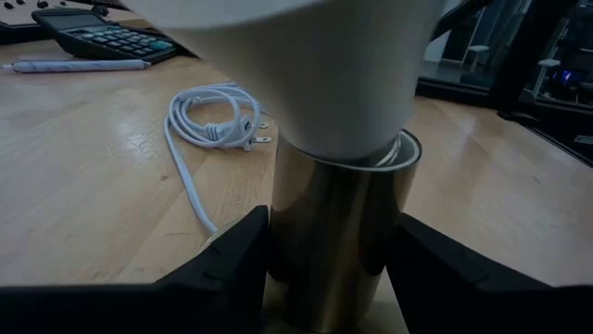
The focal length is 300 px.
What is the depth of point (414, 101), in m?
0.457
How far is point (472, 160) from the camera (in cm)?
29.0
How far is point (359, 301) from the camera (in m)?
0.091
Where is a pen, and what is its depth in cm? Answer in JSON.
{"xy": [132, 64], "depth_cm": 37.4}
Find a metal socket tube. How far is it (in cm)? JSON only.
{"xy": [338, 200], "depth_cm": 7.2}
